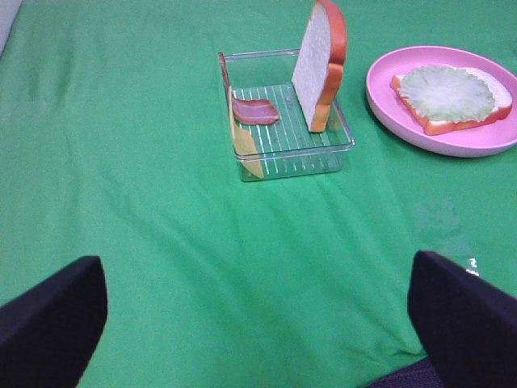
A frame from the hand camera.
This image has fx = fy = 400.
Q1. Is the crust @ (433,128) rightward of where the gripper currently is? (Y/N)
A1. Y

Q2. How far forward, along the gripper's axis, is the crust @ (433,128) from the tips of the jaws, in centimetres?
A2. 37.8 centimetres

